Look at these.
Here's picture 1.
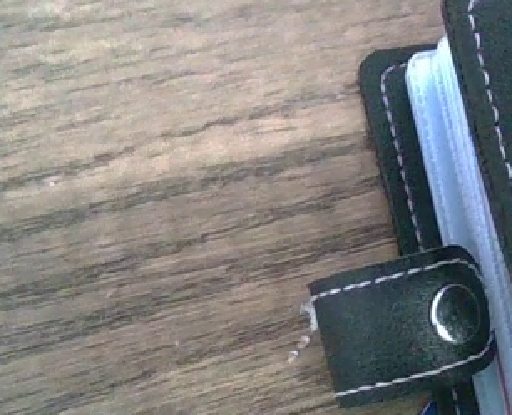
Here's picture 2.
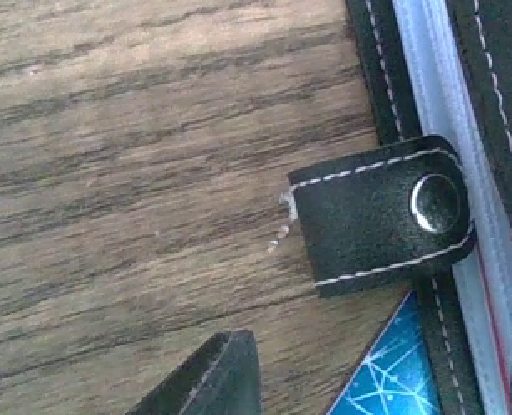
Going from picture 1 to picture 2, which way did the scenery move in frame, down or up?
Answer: up
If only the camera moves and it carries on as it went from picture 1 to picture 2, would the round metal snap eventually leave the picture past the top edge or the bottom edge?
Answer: the top edge
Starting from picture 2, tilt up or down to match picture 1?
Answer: up
